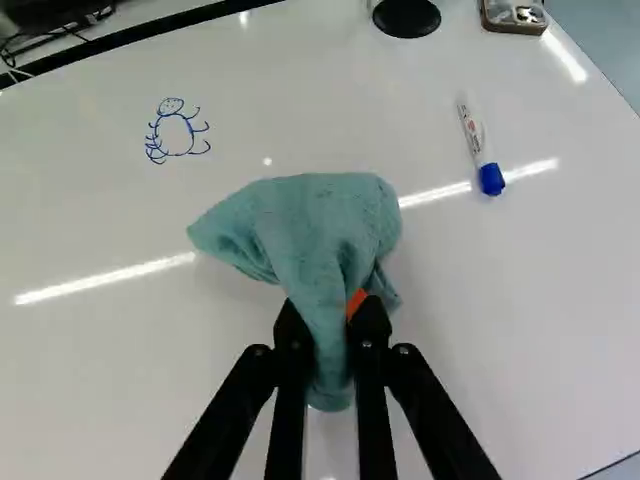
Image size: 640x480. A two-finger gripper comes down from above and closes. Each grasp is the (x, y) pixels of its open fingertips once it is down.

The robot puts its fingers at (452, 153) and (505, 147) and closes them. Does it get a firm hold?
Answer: Yes

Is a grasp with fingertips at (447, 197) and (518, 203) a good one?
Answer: No

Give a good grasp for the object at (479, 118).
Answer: [[458, 147], [495, 146]]

